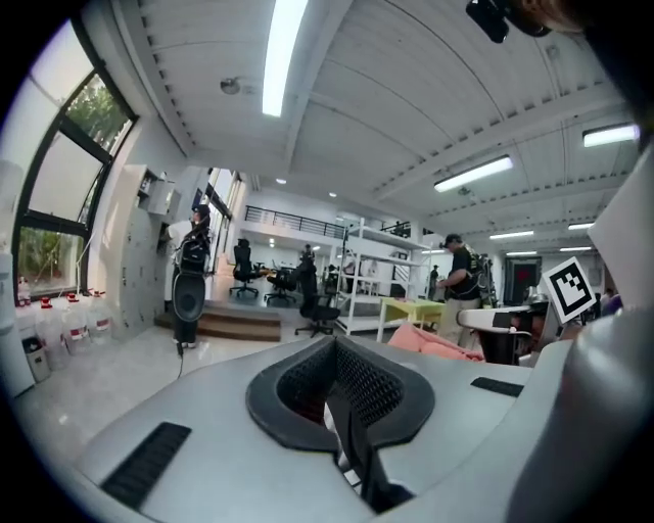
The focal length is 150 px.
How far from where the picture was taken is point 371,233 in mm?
2798

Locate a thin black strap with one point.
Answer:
(353, 449)

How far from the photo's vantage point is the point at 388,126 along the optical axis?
1503mm

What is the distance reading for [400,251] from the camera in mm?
3110

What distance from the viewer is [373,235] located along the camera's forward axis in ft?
9.550

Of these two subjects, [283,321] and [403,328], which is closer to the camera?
[403,328]

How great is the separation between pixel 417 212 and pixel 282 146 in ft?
11.555

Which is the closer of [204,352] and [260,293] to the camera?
[204,352]

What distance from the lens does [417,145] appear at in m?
1.690

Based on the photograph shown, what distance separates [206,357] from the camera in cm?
122.8

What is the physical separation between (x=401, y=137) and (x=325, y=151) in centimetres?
115.4

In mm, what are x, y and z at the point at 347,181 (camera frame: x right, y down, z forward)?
(360, -1605, 2940)

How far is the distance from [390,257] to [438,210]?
7.082 feet

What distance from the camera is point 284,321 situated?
8.575 feet

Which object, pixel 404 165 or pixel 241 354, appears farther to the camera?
pixel 404 165

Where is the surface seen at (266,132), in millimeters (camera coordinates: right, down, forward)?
(-931, -1869, 1788)

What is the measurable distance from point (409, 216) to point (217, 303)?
4.588 m

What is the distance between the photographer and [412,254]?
3.730 m
